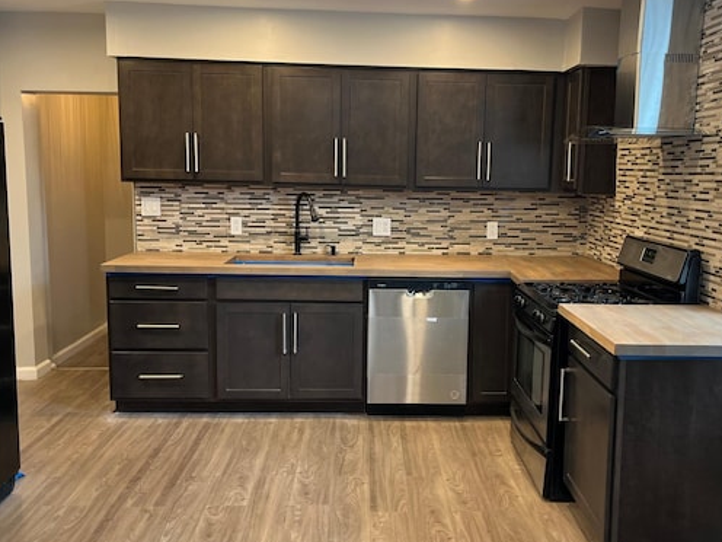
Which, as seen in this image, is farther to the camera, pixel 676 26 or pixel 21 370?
pixel 21 370

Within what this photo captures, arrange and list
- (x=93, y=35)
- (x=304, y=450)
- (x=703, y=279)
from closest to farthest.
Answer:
(x=703, y=279), (x=304, y=450), (x=93, y=35)

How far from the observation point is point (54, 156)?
15.6 ft

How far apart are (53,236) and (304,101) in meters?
2.24

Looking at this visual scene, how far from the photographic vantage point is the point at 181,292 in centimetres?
379

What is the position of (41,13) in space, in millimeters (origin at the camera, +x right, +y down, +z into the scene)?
(-2092, -1688, 4225)

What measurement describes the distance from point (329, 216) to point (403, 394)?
52.0 inches

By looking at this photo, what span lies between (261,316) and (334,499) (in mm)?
1283

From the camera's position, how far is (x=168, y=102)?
393 centimetres

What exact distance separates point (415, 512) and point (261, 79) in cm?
267

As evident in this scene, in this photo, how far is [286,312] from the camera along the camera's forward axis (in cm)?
381

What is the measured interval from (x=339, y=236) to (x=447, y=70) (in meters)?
1.31

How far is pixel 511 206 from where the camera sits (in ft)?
14.2

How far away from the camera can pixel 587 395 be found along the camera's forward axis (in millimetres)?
2481

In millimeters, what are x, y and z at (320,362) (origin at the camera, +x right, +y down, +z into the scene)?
(-239, 551, 3844)

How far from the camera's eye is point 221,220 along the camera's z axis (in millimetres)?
4341

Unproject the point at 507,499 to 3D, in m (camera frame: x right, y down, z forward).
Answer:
(0.68, 1.05, 2.90)

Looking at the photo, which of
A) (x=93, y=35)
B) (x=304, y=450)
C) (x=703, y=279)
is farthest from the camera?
(x=93, y=35)

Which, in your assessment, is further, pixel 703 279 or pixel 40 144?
pixel 40 144

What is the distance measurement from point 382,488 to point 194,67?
2706mm

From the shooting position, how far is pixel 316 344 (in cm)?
383

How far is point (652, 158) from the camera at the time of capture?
3265mm
